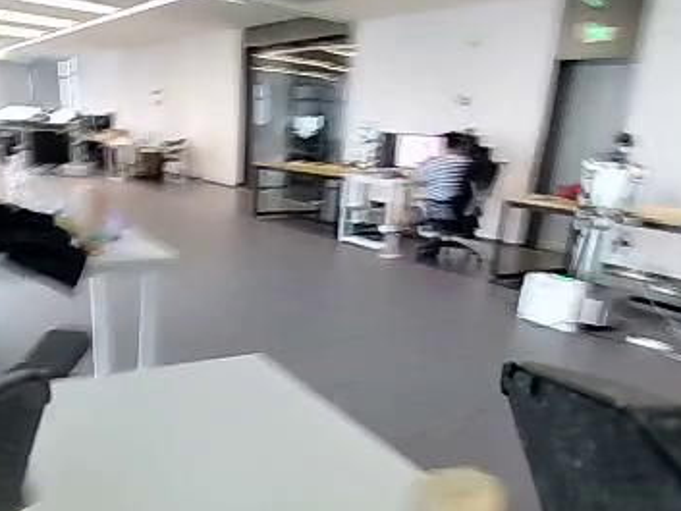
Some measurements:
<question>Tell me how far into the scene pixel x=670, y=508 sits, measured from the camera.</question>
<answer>6.2 centimetres from the camera.</answer>
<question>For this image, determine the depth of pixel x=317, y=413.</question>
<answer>71.7 centimetres from the camera.</answer>
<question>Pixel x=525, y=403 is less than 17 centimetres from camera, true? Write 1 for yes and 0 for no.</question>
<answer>1</answer>
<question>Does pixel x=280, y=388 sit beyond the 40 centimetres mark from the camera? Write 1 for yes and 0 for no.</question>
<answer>1</answer>
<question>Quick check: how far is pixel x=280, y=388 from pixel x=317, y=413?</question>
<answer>I'd say 7.9 centimetres.</answer>
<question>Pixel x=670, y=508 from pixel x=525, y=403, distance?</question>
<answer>Straight line: 3.4 centimetres.</answer>
